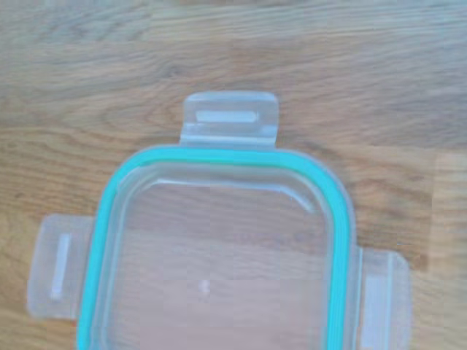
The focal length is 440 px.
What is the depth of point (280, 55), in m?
0.21
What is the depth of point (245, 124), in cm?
21.1
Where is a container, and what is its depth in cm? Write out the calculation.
Position in the image: (217, 244)
Edges: (44, 220), (354, 220)
Span in the image = 354 - 44 = 310 px
True span ≈ 15.3 cm
Depth = focal length × true span / span in the image = 440 × 15.3 / 310 = 21.7 cm
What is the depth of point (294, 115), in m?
0.20
